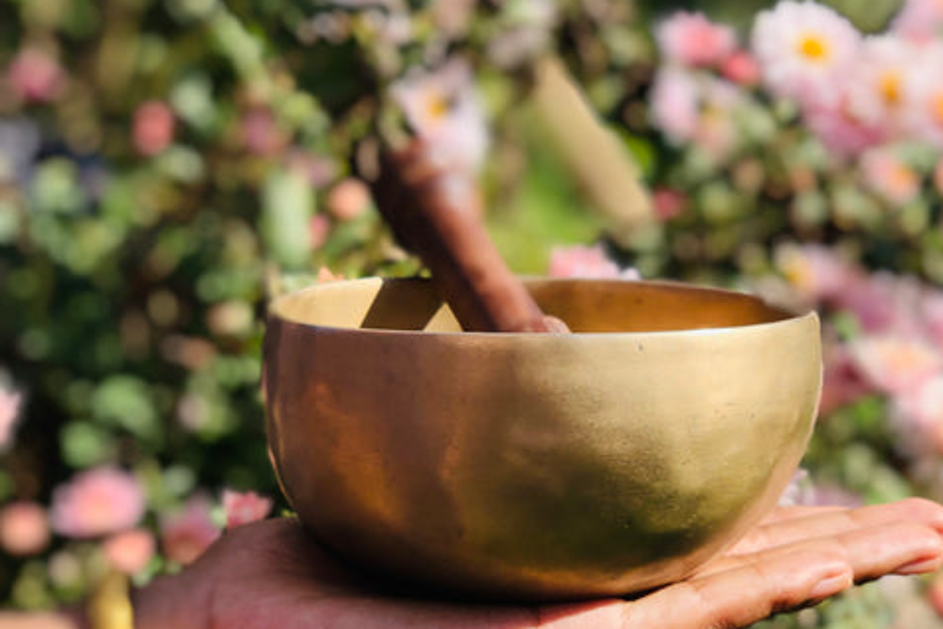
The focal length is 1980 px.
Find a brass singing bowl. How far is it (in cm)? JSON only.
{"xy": [536, 430], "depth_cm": 42.2}
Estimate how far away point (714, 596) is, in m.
0.45
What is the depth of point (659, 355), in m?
0.42
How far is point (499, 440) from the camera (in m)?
0.42
